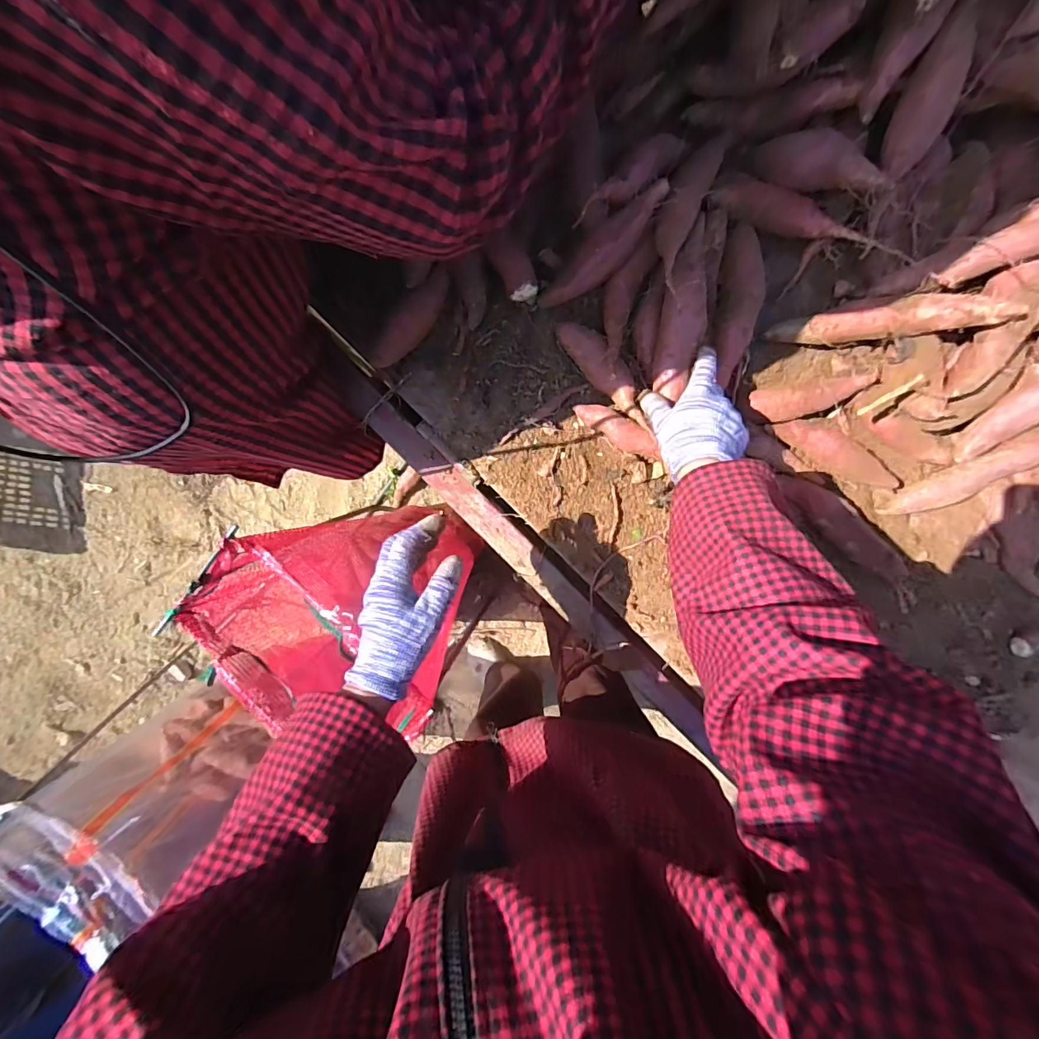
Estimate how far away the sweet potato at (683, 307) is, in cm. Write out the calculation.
Endpoints: (702, 212), (670, 400)
True size ≈ 19.8 cm
Apparent size = sqrt((702 - 670)^2 + (400 - 212)^2) = 191 px
Focal length ≈ 470 px
Depth = focal length * true size / apparent size = 470 * 19.8 / 191 = 48.7 cm
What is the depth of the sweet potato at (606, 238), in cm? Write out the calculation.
Endpoints: (541, 307), (667, 181)
True size ≈ 18.3 cm
Apparent size = sqrt((667 - 541)^2 + (307 - 181)^2) = 178 px
Depth = focal length * true size / apparent size = 470 * 18.3 / 178 = 48.3 cm
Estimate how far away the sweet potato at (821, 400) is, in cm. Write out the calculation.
Endpoints: (748, 400), (878, 379)
True size ≈ 14.5 cm
Apparent size = sqrt((878 - 748)^2 + (400 - 379)^2) = 132 px
Depth = focal length * true size / apparent size = 470 * 14.5 / 132 = 51.6 cm
